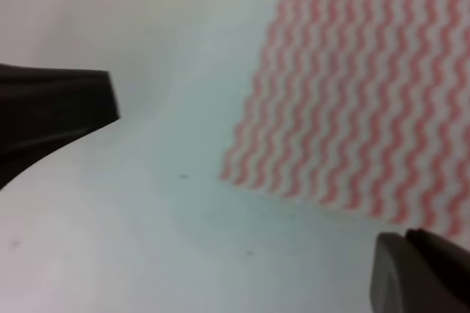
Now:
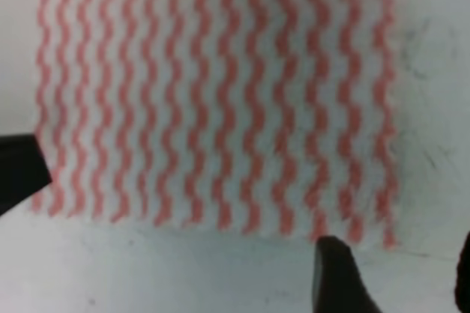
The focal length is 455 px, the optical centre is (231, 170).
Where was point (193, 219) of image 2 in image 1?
[350, 206]
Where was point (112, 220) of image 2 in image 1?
[285, 196]
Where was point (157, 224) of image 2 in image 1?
[321, 204]
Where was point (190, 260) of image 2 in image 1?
[341, 235]
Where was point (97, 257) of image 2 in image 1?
[264, 220]
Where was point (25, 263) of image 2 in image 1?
[203, 215]
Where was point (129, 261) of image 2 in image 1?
[289, 227]
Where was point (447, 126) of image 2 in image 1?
out of view
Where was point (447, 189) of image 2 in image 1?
out of view
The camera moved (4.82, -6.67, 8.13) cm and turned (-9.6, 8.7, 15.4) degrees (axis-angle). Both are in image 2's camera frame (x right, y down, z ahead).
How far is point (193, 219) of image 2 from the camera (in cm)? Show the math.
Same point in image 1: (350, 206)
Lens distortion: small
Without the rotation = (350, 206) rotated by (9.6, -8.7, -15.4) degrees = (275, 107)
Shift in y = 107 - 219 = -112 px
Pixels from centre = 107 - 170 = -63 px
Depth = (focal length × move down - pixels from centre × move ahead) / shift = (455 × (-6.67) - (-63) × 8.13) / (-112) = (-3034.85 - (-512.19)) / (-112) = -2522.66 / (-112) = 22.5 cm
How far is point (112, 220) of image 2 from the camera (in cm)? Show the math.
Same point in image 1: (285, 196)
Lens distortion: small
Without the rotation = (285, 196) rotated by (9.6, -8.7, -15.4) degrees = (211, 114)
Shift in y = 114 - 220 = -106 px
Pixels from centre = 114 - 170 = -56 px
Depth = (focal length × move down - pixels from centre × move ahead) / shift = (455 × (-6.67) - (-56) × 8.13) / (-106) = (-3034.85 - (-455.28)) / (-106) = -2579.57 / (-106) = 24.3 cm
